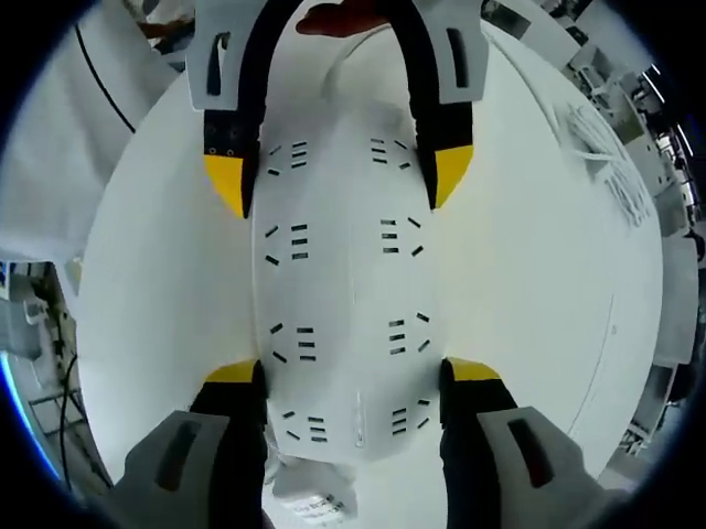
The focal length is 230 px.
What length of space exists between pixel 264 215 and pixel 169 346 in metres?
0.113

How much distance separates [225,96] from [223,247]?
0.285 feet

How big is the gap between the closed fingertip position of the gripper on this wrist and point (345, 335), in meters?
0.042

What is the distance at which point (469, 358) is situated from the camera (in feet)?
0.401

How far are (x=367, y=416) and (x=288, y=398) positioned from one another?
0.038 metres

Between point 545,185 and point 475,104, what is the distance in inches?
3.67

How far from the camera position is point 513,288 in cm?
13.0

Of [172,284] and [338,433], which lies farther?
[172,284]

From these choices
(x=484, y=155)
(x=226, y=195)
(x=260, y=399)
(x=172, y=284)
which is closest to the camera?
(x=260, y=399)

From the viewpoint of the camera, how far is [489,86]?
5.98 inches

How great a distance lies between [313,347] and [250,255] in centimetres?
6.4

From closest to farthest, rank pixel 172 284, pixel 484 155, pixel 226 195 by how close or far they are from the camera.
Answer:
1. pixel 226 195
2. pixel 172 284
3. pixel 484 155

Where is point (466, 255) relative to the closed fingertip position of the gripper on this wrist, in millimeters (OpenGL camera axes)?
(57, 61, -2)

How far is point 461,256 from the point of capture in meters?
0.129

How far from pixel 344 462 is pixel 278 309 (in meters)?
0.086

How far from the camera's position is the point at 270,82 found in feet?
0.454

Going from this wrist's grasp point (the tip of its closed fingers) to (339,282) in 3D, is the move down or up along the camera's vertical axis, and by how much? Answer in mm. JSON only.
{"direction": "up", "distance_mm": 47}

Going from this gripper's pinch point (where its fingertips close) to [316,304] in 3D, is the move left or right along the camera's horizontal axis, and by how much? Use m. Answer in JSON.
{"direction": "left", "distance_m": 0.027}

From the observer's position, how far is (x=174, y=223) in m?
0.123

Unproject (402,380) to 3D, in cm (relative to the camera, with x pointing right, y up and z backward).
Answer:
(2.3, -5.4, -9.6)

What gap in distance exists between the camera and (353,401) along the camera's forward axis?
9.2cm

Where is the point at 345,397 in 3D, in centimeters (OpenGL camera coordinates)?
(-0.3, -6.0, -9.2)

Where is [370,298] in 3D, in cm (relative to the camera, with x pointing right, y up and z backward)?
(0.8, -1.5, -10.1)

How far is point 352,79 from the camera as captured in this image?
0.141m

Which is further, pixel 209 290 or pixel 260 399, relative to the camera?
pixel 209 290

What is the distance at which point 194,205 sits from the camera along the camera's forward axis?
125mm

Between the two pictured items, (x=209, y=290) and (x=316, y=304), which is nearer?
(x=316, y=304)
